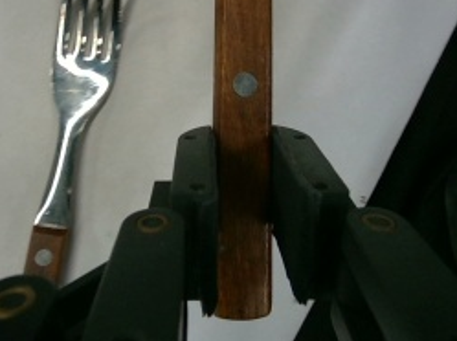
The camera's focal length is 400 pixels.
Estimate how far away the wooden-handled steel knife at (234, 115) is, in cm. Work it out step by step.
True size ~ 1.2 cm
Edges: (213, 115), (270, 115)
Size in the image = 270 - 213 = 57 px
Distance = focal length * true size / size in the image = 400 * 1.2 / 57 = 8.4 cm
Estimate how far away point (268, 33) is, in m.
0.084
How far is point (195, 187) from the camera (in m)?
0.071
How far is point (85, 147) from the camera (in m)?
0.156
